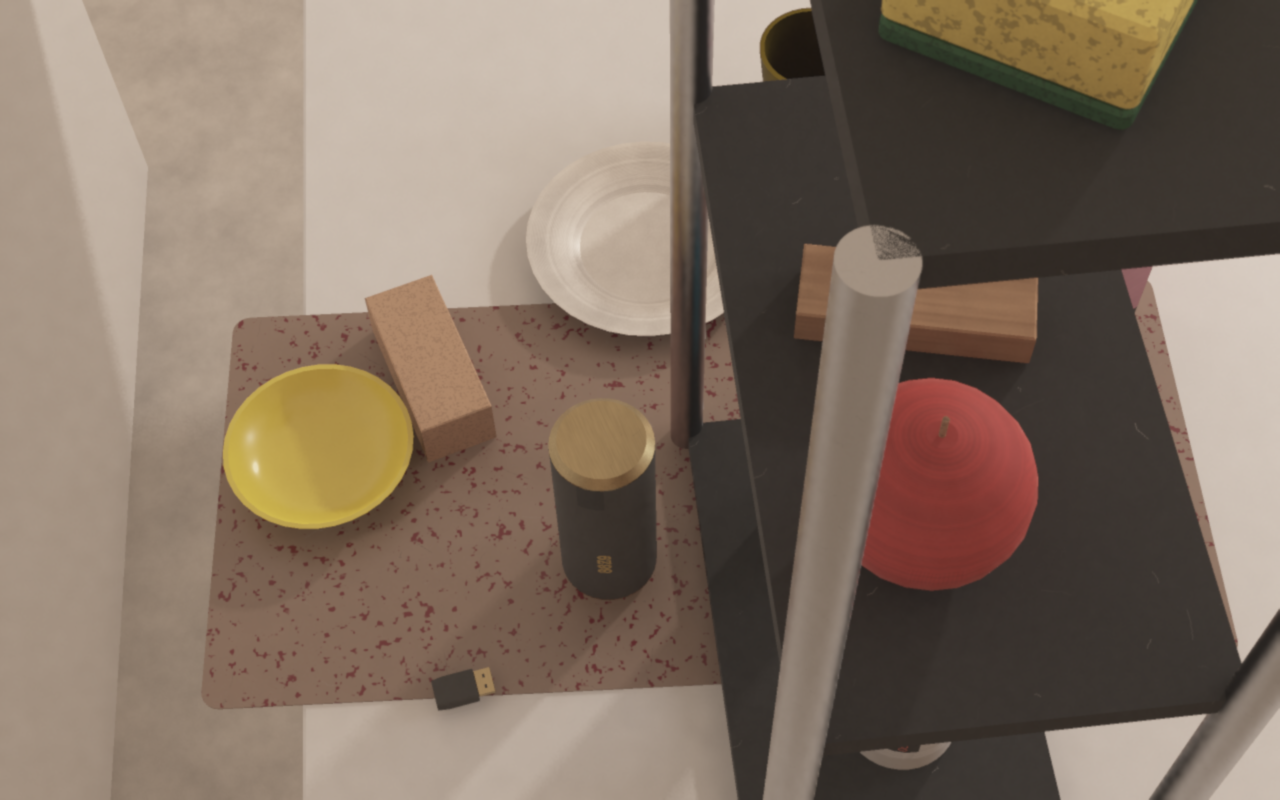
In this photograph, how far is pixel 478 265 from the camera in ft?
3.635

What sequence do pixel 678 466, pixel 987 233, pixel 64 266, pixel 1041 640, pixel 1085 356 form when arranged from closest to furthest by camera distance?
pixel 987 233
pixel 1041 640
pixel 1085 356
pixel 678 466
pixel 64 266

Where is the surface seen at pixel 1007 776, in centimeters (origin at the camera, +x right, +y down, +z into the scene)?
(18.9, 19.3, 91.7)

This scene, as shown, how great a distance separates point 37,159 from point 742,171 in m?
0.960

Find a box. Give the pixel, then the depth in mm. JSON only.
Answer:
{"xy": [431, 368], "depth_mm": 1024}

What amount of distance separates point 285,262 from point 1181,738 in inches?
46.87

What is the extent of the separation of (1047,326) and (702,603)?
1.082ft

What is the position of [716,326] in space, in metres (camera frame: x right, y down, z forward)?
(0.046, -0.044, 1.080)

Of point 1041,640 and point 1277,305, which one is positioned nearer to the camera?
point 1041,640

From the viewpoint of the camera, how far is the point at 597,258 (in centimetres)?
110.3

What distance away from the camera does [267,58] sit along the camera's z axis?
6.655ft

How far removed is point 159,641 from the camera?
5.426 feet

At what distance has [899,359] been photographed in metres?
0.401

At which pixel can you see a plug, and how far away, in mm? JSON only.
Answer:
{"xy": [462, 688], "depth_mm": 951}

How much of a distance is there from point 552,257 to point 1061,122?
712 millimetres

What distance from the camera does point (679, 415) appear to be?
3.299 ft

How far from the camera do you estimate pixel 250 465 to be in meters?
1.022

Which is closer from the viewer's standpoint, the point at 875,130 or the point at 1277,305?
the point at 875,130

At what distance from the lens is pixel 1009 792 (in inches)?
35.92
